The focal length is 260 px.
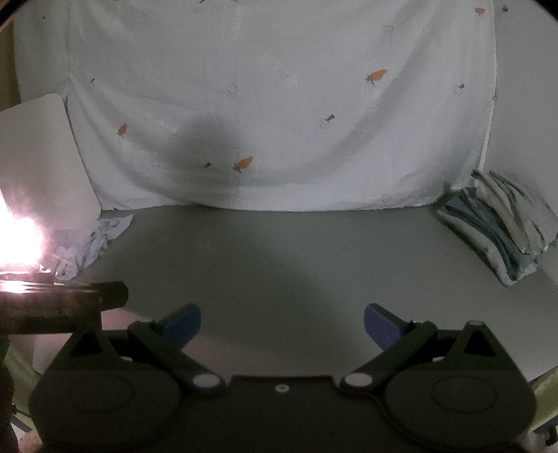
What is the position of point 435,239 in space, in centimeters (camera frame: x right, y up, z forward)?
(49.1, 0.8, 73.6)

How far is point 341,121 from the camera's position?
757 mm

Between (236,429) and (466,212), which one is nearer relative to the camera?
(236,429)

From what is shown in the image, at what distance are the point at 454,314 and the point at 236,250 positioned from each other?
602mm

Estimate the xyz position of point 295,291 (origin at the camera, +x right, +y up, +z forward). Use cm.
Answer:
(2.8, -11.5, 59.2)

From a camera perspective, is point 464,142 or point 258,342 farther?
point 464,142

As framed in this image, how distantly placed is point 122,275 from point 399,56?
109.9 centimetres

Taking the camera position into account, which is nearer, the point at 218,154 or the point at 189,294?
the point at 189,294

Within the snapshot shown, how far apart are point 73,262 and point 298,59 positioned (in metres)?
0.969

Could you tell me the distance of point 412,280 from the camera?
1.969ft

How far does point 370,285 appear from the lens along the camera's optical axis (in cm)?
59.6

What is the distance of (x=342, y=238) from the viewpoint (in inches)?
29.83

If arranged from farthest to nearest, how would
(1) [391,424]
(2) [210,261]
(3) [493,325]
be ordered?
(2) [210,261] → (3) [493,325] → (1) [391,424]

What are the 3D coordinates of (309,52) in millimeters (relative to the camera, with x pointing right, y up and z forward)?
(83, 601, 660)

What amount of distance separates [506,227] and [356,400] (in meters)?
0.849

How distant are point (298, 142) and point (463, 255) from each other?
0.645 metres

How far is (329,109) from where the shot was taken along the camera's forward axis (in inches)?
29.29

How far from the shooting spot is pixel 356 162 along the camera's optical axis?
826mm

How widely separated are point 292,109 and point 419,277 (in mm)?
630

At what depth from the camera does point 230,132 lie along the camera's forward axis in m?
0.805

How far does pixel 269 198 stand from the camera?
89.4 cm

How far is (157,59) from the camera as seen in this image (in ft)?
2.215

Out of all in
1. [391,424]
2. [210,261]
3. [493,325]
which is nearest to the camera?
[391,424]
